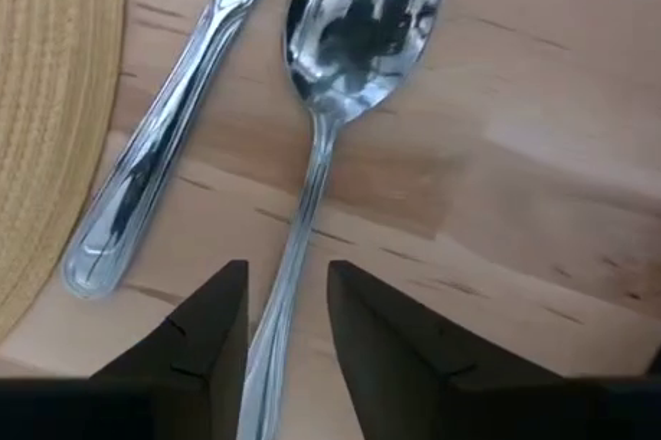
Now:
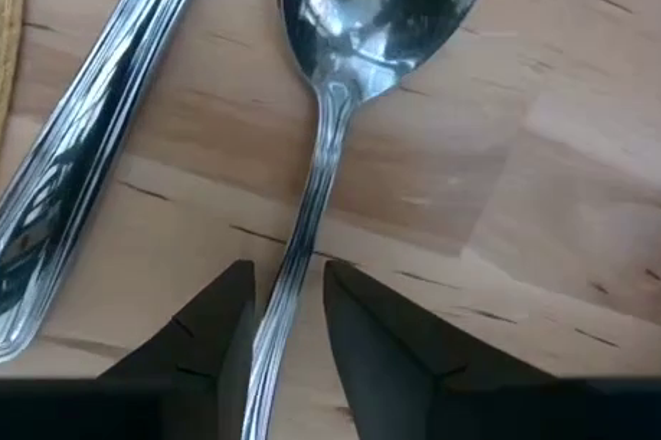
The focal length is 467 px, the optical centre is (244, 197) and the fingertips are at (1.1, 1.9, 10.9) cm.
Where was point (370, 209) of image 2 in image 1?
[357, 200]
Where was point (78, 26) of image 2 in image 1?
[152, 74]
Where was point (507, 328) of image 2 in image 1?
[480, 302]
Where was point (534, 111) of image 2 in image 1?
[490, 126]
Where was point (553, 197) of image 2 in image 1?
[513, 196]
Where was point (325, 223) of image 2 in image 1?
[321, 210]
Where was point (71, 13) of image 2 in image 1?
[148, 66]
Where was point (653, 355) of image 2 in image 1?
[615, 333]
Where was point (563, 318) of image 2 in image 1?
[532, 296]
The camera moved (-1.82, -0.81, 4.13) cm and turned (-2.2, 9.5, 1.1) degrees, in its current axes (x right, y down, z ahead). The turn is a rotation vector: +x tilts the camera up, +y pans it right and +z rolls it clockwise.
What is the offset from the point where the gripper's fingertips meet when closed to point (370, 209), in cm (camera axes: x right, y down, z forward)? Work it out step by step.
Match in image 1: (357, 200)
Lens distortion: small
Corrected for the turn = (357, 200) rotated by (2.2, -9.5, -1.1) degrees = (277, 181)
Parallax in x = 277 - 370 = -93 px
Pixels from centre = 277 - 244 = 33 px
Depth = (focal length × move right - pixels from centre × move ahead) / parallax = (467 × (-1.82) - 33 × 4.13) / (-93) = (-849.94 - 136.29) / (-93) = -986.23 / (-93) = 10.6 cm
Right of the camera = (x - centre x) × depth / focal length = (370 - 244) × 10.6 / 467 = 2.9 cm
Down from the camera = (y - centre y) × depth / focal length = (209 - 197) × 10.6 / 467 = 0.3 cm
Offset = (right, down, depth) - fingertips = (2.9, 0.3, 10.6) - (1.1, 1.9, 10.9) = (1.8, -1.6, -0.3) cm
If I closed now, would that point be between the fingertips? maybe
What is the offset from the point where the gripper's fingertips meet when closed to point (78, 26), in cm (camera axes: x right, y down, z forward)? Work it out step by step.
Match in image 1: (152, 74)
Lens distortion: small
Corrected for the turn = (152, 74) rotated by (2.2, -9.5, -1.1) degrees = (64, 51)
Parallax in y = 51 - 26 = 25 px
Pixels from centre = 51 - 197 = -146 px
Depth = (focal length × move down - pixels from centre × move ahead) / parallax = (467 × (-0.81) - (-146) × 4.13) / 25 = (-378.27 - (-602.98)) / 25 = 224.71 / 25 = 9.0 cm
Right of the camera = (x - centre x) × depth / focal length = (78 - 244) × 9.0 / 467 = -3.2 cm
Down from the camera = (y - centre y) × depth / focal length = (26 - 197) × 9.0 / 467 = -3.3 cm
Offset = (right, down, depth) - fingertips = (-3.2, -3.3, 9.0) - (1.1, 1.9, 10.9) = (-4.3, -5.2, -1.9) cm
If I closed now, would that point be between the fingertips? no
